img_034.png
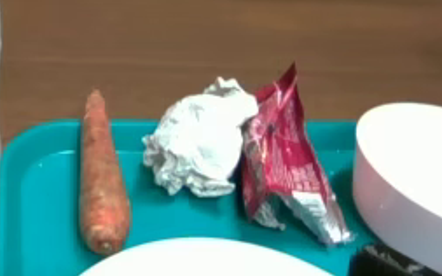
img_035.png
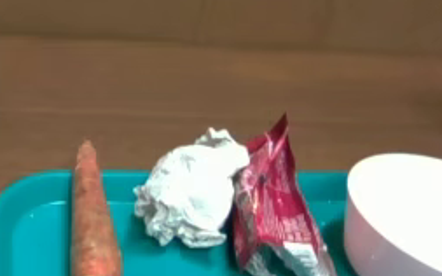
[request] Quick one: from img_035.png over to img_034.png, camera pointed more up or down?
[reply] down
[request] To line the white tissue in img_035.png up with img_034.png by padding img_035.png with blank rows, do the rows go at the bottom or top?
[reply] bottom
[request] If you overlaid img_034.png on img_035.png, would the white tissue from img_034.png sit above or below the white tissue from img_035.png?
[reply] above
